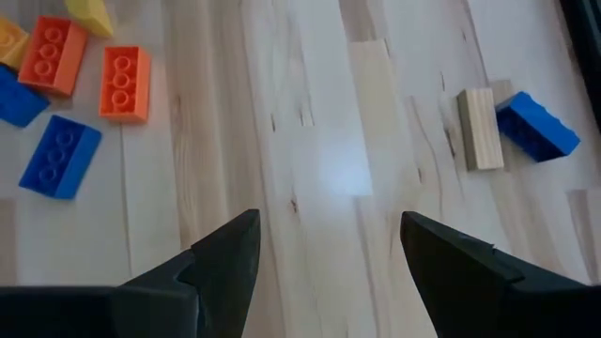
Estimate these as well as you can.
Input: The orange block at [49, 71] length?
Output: 6.7 cm.
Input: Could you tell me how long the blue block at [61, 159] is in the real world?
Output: 6.4 cm.
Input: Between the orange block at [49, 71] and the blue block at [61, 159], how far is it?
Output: 7.8 cm.
